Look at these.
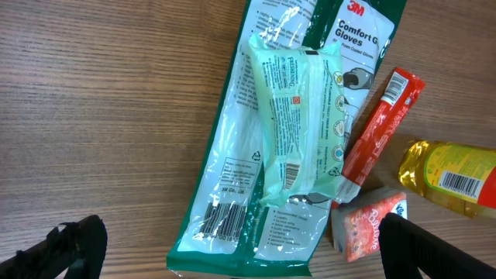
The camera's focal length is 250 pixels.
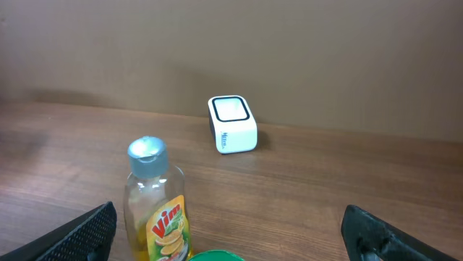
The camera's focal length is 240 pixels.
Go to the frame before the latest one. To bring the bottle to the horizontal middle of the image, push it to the left.
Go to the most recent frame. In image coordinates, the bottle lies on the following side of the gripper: left.
